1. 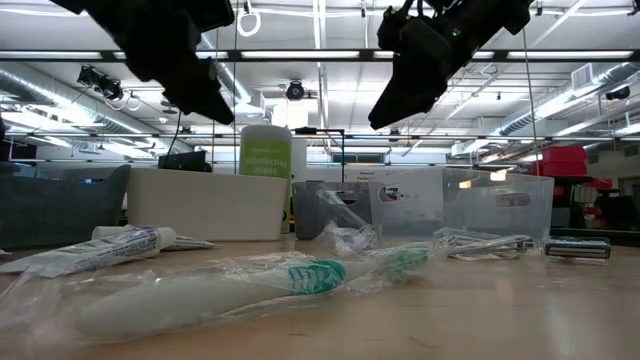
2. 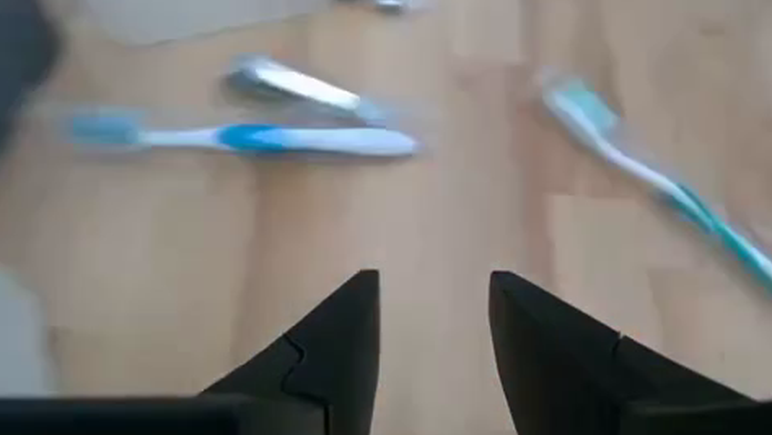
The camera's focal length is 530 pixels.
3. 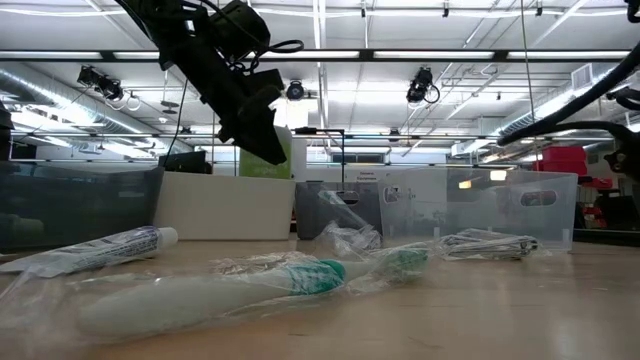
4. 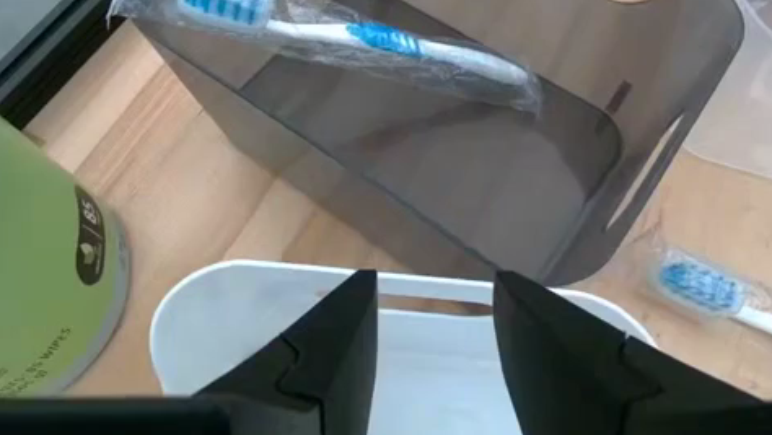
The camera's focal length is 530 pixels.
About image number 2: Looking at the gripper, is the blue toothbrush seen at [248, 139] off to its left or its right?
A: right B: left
B

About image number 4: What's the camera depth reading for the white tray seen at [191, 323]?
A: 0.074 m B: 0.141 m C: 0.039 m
B

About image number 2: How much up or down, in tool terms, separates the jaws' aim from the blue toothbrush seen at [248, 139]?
Up 0.003 m

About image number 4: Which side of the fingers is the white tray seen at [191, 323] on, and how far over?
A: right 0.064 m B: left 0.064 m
B

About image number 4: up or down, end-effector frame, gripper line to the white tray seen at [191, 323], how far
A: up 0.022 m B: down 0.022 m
B

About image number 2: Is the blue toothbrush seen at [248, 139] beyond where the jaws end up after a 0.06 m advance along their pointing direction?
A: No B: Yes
B

